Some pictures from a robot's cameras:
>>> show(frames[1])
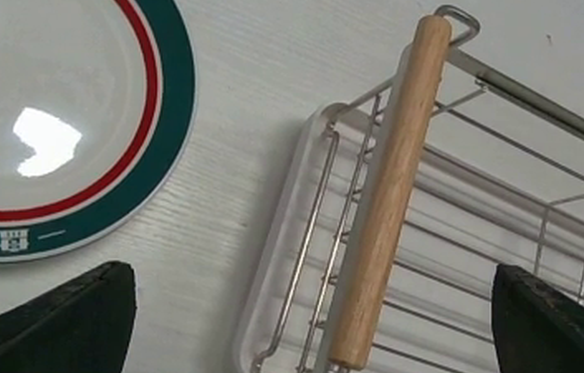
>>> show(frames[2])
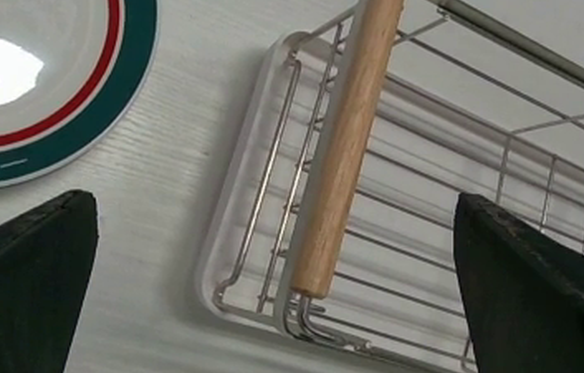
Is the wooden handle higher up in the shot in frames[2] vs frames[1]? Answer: yes
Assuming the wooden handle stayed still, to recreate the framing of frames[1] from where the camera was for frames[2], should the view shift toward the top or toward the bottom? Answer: toward the top
